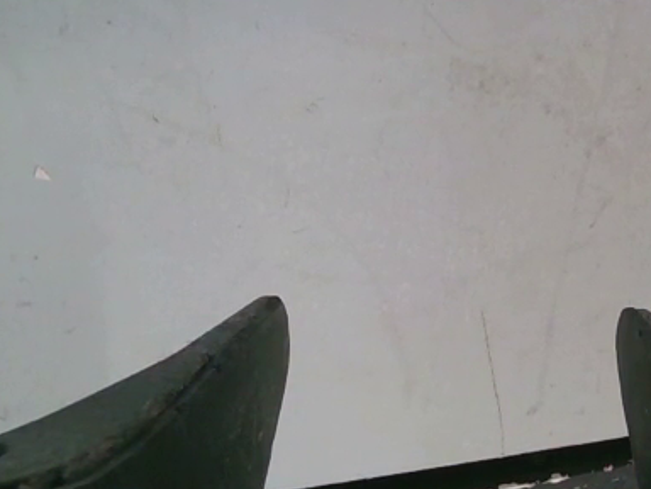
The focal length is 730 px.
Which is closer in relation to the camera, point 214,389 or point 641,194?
point 214,389

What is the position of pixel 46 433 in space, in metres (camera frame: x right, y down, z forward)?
(-0.030, 0.021, 0.089)

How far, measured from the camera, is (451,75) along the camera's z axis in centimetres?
25.7

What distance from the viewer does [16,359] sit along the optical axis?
248 millimetres

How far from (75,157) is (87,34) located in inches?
1.42

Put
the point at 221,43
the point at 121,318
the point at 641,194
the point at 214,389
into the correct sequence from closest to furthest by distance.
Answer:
the point at 214,389, the point at 221,43, the point at 121,318, the point at 641,194

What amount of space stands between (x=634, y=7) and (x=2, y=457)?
0.268 meters

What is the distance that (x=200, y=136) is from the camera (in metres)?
0.240

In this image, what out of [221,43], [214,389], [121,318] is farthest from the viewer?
[121,318]

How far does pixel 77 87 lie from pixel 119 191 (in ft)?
0.108

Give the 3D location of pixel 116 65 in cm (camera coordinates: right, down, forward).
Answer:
(-6.0, -5.2, 22.7)

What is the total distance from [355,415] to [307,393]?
24 mm

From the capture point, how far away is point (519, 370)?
12.26 inches

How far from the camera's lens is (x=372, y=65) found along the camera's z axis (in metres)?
0.248

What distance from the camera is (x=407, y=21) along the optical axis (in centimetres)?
24.6

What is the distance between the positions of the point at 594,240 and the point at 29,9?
0.726 ft

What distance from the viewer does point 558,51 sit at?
10.45 inches

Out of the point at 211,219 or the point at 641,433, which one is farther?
the point at 211,219

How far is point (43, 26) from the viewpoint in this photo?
21.9 centimetres

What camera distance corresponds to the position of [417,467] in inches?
12.28

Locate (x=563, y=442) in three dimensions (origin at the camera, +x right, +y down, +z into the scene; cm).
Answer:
(11.3, 9.4, 33.4)

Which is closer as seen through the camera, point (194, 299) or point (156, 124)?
point (156, 124)

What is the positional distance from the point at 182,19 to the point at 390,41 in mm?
67
